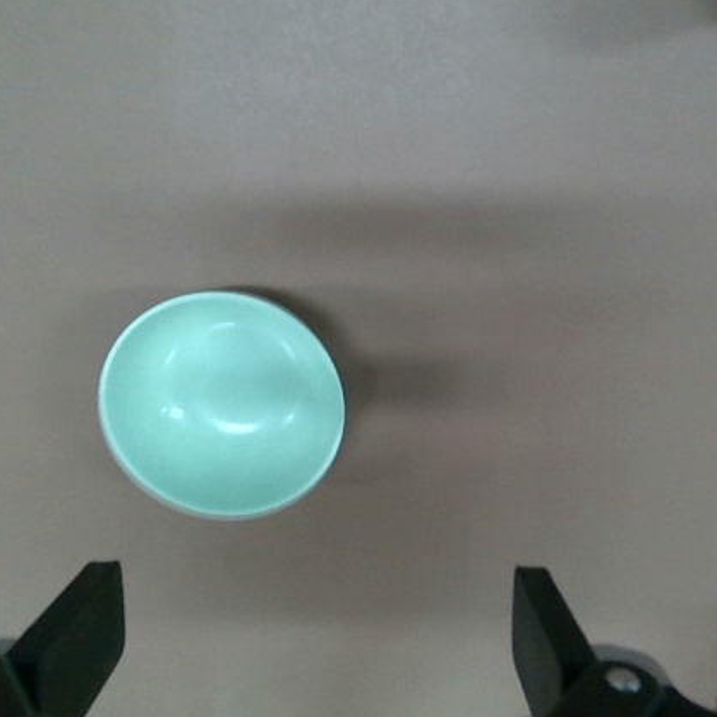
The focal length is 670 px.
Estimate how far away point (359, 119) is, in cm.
36.6
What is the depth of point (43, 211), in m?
0.385
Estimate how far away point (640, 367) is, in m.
0.411
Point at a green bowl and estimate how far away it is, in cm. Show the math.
Position in the image: (220, 397)
Edges: (98, 405), (343, 405)
Apparent size = 343 − 98 = 245 px
Real size ≈ 13.7 cm
Distance from the camera = focal length × real size ÷ apparent size = 670 × 13.7 ÷ 245 = 37.5 cm
